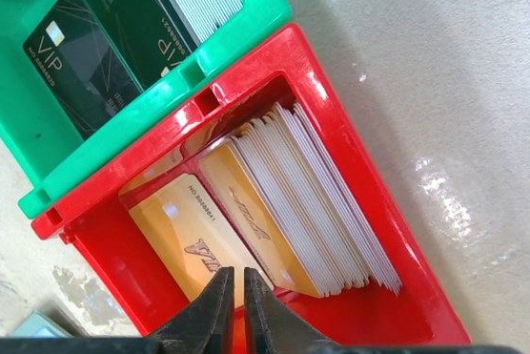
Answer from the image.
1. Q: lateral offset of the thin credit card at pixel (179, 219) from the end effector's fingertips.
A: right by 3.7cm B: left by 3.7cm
B: left by 3.7cm
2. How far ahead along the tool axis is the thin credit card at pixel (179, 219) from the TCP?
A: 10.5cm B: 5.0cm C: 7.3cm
C: 7.3cm
